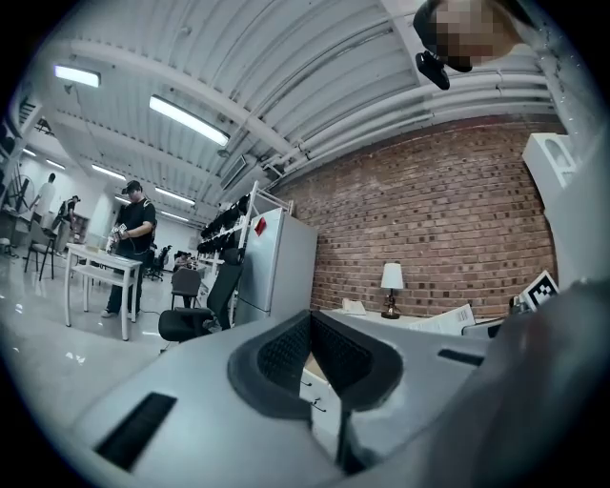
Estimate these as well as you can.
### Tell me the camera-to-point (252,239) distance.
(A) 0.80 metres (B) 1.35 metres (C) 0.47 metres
B

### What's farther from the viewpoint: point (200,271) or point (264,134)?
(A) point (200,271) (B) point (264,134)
A

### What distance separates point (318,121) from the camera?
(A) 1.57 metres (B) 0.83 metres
A

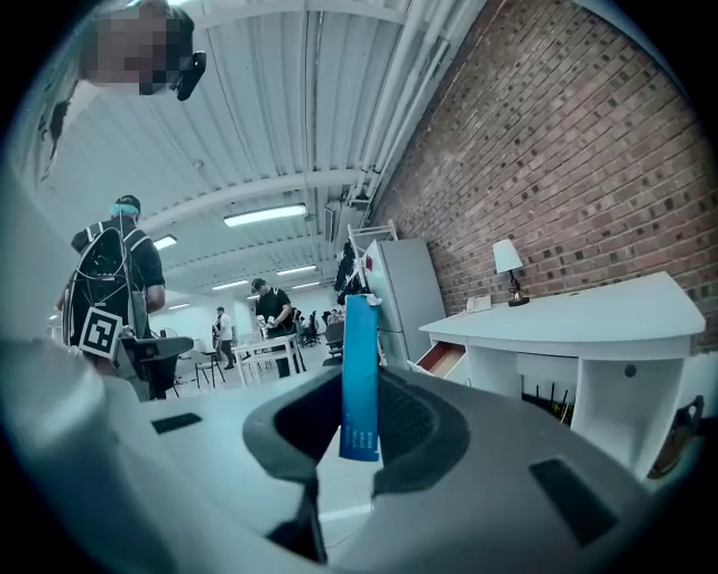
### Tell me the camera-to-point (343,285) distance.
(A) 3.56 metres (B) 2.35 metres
A

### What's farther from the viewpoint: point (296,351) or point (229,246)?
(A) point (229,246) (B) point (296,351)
A

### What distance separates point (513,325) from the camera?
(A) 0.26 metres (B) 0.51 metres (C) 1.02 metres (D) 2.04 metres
B

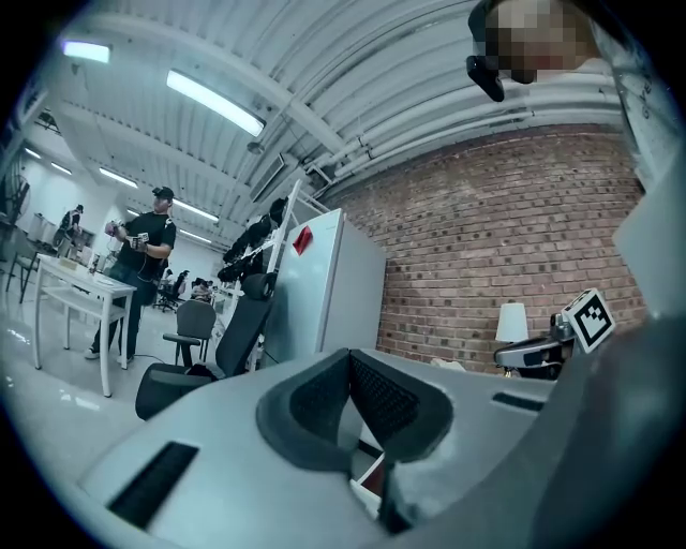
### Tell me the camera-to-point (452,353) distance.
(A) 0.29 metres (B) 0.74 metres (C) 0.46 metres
B

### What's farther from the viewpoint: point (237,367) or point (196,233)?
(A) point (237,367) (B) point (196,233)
B

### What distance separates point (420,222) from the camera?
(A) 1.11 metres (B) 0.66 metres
A

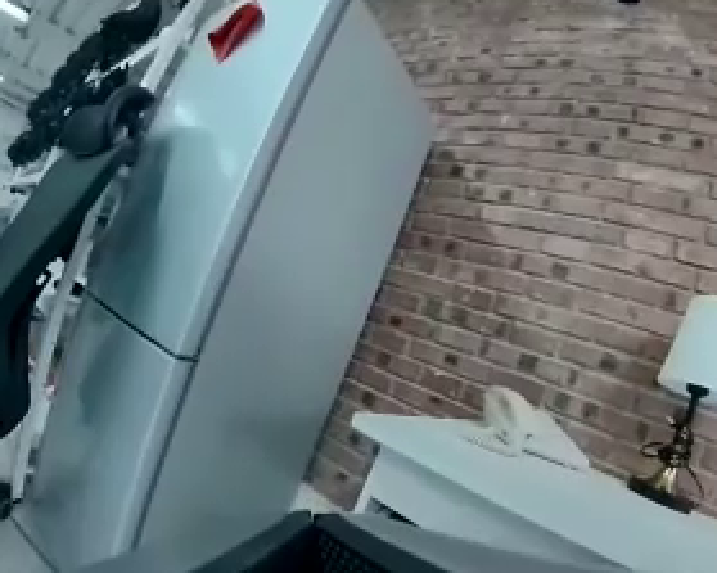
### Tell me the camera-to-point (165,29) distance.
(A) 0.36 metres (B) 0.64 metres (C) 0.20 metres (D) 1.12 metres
D

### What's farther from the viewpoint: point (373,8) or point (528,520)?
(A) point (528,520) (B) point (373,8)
B

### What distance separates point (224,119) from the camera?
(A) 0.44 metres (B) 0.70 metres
B

